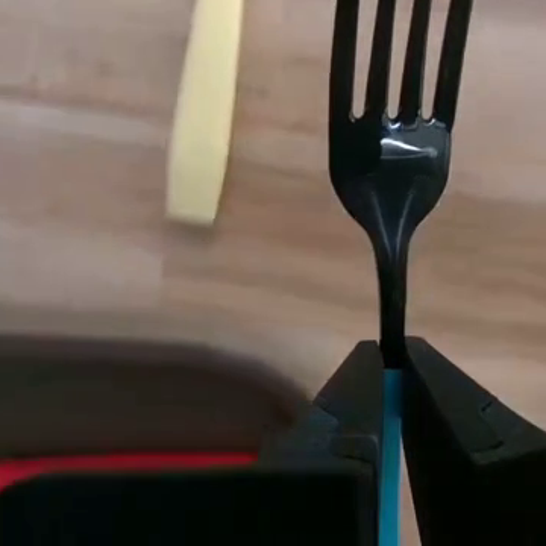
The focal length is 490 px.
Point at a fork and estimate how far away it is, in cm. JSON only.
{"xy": [389, 150], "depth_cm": 9.6}
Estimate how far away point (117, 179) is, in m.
0.184
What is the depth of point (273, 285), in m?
0.196
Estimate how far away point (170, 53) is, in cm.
17.4
